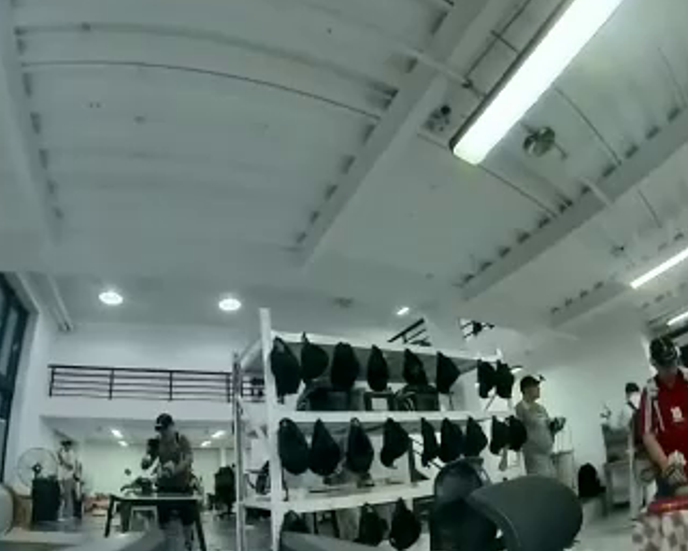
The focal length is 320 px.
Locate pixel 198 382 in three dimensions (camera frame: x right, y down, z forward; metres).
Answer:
(-2.747, 2.018, 5.647)

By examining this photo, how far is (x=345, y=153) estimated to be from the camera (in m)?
2.129

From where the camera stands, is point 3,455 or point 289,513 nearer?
point 289,513

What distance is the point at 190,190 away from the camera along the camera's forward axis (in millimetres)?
2009

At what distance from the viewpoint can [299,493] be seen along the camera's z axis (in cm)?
151.0

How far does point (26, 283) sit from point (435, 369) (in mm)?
6498

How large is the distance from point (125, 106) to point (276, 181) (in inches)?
39.90

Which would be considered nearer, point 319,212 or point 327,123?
point 327,123

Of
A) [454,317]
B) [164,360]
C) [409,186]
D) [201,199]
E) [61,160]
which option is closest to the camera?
[61,160]

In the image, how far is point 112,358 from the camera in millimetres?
5239

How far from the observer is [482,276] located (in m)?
3.576

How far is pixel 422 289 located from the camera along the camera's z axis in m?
3.523

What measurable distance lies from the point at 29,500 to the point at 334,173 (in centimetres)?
621.6

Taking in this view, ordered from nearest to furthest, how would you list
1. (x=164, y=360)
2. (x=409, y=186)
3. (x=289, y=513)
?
(x=289, y=513), (x=409, y=186), (x=164, y=360)

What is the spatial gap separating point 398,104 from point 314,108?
440mm

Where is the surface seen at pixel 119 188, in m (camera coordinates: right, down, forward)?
(-1.354, -0.649, 1.791)

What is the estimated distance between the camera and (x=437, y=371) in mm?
2125

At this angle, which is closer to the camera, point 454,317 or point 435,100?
point 435,100

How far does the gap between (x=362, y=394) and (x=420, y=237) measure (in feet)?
5.154

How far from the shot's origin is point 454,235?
10.018ft

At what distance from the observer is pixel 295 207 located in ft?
7.898

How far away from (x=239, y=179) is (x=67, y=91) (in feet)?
3.658

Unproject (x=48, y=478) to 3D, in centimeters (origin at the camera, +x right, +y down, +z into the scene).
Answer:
(-492.0, 334.5, 323.3)
